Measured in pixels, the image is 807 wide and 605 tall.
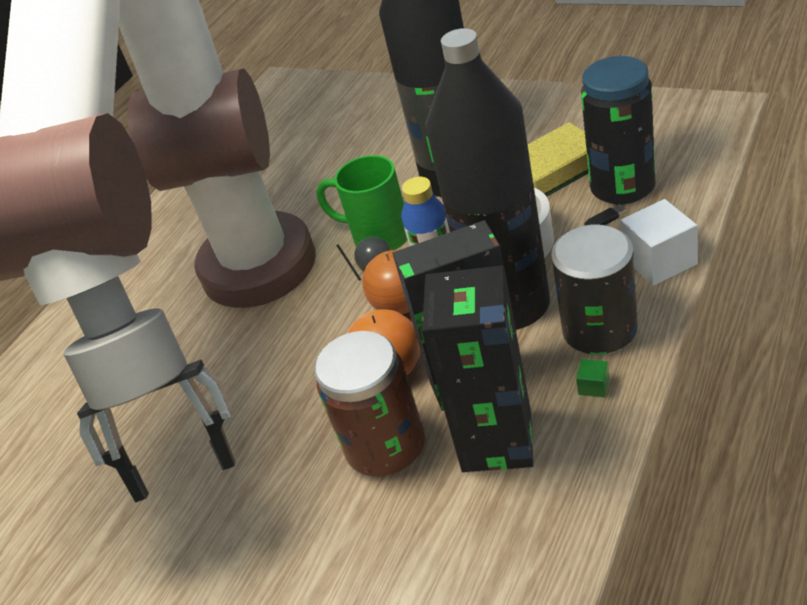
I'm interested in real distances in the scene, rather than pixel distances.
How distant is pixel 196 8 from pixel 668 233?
1.688 ft

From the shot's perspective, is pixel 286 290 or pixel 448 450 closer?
pixel 448 450

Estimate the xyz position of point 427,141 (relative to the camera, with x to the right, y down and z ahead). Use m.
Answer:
(0.028, -0.188, 1.105)

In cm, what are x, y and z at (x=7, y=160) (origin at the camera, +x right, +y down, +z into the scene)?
(-28.2, -10.1, 67.4)

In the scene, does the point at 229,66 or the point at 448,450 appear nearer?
the point at 448,450

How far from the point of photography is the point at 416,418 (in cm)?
86.0

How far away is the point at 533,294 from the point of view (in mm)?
951

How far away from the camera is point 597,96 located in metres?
0.99

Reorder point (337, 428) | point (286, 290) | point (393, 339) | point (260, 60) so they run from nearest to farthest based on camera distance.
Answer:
point (337, 428)
point (393, 339)
point (286, 290)
point (260, 60)

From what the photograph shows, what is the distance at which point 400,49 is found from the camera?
102.8 centimetres

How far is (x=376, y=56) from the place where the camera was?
9.037 feet

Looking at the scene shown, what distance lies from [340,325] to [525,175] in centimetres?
28.3

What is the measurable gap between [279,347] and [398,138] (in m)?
0.39

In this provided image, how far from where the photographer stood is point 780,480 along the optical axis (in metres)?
1.49

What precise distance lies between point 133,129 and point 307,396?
0.32m

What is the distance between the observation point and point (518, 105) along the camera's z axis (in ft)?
2.74

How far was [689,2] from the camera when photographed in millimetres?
2577
